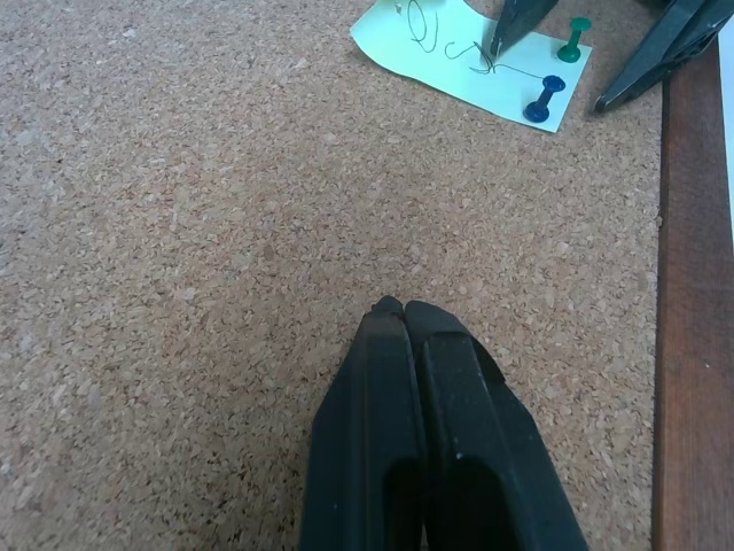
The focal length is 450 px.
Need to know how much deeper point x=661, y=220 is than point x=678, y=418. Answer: 2.8 centimeters
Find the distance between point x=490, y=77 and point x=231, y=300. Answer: 11.4 centimeters
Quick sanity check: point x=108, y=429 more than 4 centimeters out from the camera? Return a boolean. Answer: true
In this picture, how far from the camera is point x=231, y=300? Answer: 10.7 centimeters
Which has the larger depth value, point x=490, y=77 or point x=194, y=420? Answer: point x=490, y=77
